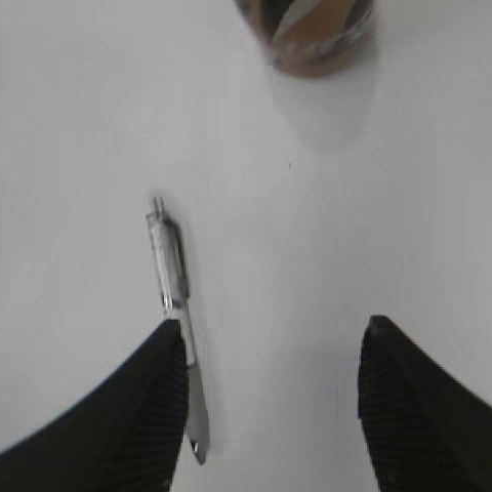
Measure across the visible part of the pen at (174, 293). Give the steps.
Actual size ≈ 14.7 cm
Edge pixels: (159, 198), (203, 463)
Apparent size = √((203 − 159)² + (463 − 198)²) = 269 px
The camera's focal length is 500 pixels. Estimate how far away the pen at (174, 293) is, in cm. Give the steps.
Depth = focal length × actual size / apparent size = 500 × 14.7 / 269 = 27.3 cm
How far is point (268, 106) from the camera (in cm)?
26.4
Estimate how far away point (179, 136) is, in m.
0.272
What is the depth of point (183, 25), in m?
0.269
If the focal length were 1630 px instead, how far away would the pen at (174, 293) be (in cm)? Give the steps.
Depth = focal length × actual size / apparent size = 1630 × 14.7 / 269 = 89.1 cm
